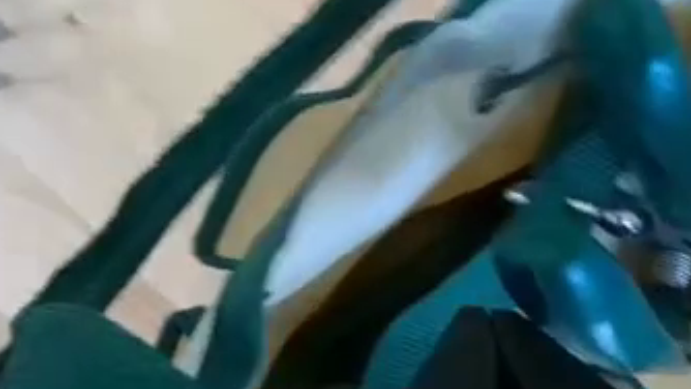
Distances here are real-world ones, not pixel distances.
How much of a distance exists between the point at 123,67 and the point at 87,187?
0.044 meters

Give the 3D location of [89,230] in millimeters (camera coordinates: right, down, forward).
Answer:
(-89, 13, 249)

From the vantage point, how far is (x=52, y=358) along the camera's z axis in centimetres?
10.1

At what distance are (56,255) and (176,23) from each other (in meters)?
0.093

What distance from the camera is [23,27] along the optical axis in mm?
244

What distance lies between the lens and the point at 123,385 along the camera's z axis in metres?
0.098

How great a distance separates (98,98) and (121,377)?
0.539 ft

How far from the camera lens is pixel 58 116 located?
24.6cm

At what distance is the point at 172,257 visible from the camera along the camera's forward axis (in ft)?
0.806

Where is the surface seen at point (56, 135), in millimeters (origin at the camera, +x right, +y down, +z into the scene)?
(-98, -20, 247)

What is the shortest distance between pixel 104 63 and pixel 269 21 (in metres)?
0.059

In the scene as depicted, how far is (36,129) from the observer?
24.8 centimetres

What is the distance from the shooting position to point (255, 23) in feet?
0.762

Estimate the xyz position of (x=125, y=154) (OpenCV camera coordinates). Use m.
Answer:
(-0.075, -0.014, 0.244)

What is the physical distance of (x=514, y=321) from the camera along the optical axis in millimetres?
95

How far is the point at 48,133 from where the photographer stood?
24.8 centimetres
